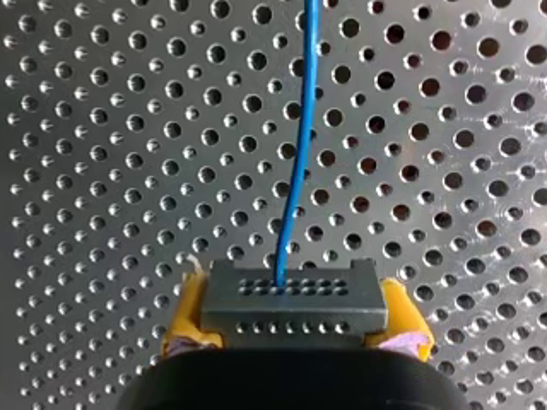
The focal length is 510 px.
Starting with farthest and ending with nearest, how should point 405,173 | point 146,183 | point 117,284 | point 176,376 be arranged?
point 117,284 → point 146,183 → point 405,173 → point 176,376

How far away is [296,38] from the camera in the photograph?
0.782ft

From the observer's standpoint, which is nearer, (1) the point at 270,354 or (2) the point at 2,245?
(1) the point at 270,354

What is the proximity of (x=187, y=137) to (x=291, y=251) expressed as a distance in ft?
0.262

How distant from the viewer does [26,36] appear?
26.8cm

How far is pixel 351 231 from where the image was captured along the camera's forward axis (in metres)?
0.259

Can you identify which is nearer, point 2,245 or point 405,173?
point 405,173

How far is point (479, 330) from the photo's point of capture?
0.259 meters

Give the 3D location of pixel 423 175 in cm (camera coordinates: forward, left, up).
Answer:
(24.3, -7.1, 1.4)

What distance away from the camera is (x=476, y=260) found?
253mm

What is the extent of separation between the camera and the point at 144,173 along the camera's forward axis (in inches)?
10.84

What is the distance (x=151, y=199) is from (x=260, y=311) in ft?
0.595

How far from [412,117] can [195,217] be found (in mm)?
122

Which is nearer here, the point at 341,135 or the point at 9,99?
the point at 341,135

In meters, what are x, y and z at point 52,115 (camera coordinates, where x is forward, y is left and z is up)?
(0.277, 0.117, 0.047)

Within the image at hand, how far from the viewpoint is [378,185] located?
0.816 feet

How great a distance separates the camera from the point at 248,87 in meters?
0.250

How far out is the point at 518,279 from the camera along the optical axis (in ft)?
0.819

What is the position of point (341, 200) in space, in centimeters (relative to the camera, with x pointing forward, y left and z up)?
(25.5, -3.4, 0.2)

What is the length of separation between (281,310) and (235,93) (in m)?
0.162

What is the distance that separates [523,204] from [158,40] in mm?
190

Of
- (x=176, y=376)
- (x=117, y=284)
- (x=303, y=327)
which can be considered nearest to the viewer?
(x=176, y=376)

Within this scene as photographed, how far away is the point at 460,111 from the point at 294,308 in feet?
0.517
